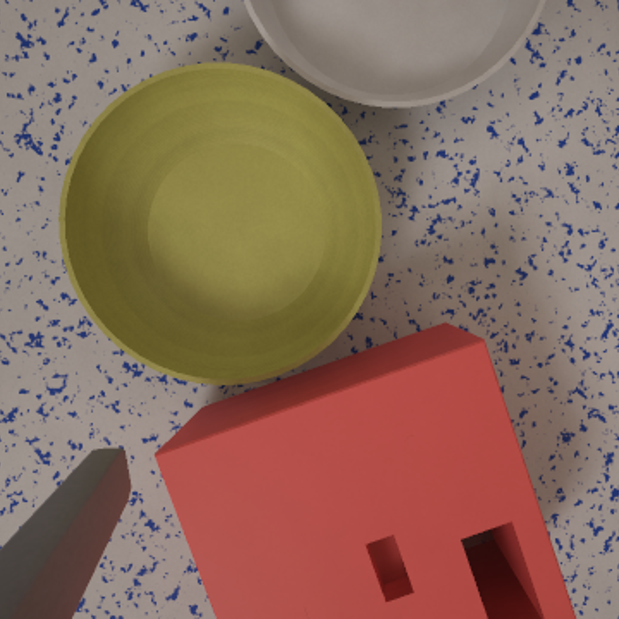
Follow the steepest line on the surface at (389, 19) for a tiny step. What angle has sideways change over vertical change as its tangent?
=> 90°
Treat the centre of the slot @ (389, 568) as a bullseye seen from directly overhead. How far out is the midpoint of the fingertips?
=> 0.041 meters
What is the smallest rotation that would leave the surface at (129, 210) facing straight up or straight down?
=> 43°
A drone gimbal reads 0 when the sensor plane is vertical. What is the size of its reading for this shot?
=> 85°
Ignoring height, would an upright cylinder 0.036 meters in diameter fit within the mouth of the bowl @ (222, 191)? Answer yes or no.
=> Yes
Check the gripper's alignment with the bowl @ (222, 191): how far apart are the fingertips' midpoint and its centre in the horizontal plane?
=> 0.062 meters
